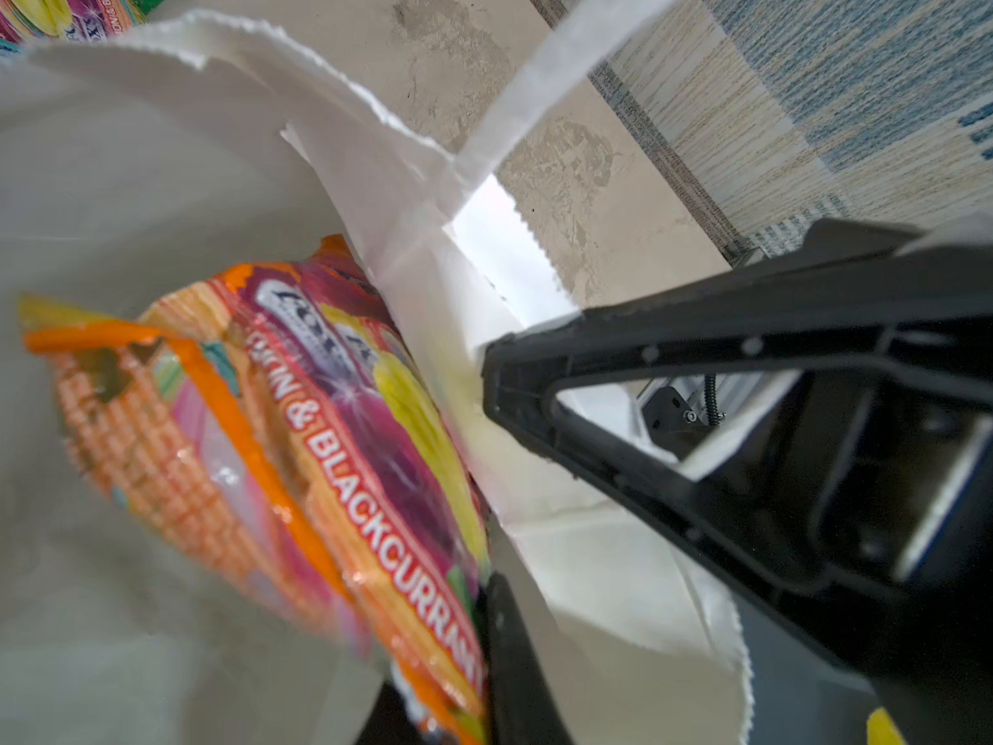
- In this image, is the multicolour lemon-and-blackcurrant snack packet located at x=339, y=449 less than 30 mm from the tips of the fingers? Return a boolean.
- false
